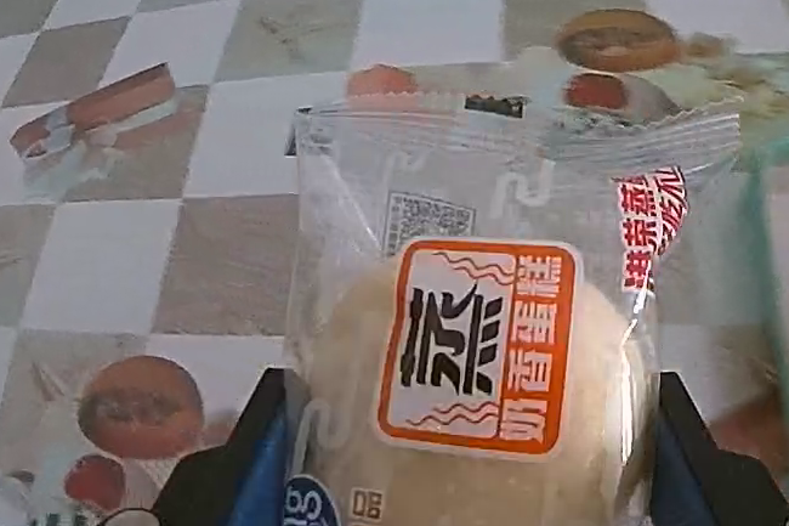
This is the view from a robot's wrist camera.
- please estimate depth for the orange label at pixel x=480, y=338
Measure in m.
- ~0.101 m
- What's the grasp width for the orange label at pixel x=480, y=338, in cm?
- ~2.5 cm
